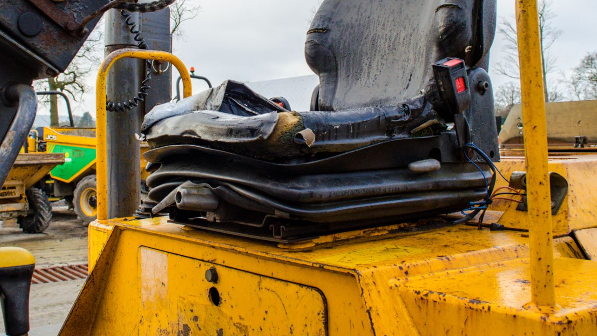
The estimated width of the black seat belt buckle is 43 millimeters.
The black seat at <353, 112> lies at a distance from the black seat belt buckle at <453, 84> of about 145 millimeters.
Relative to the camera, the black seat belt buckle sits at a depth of 1136 millimeters.
